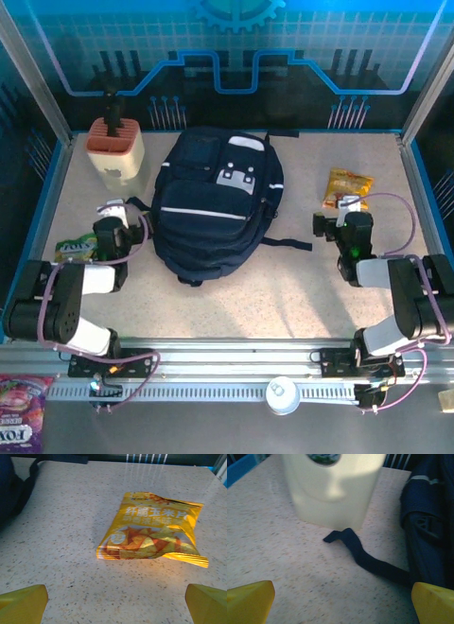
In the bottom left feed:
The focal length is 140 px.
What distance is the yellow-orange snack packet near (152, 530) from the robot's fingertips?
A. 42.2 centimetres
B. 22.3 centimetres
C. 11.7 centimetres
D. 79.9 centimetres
C. 11.7 centimetres
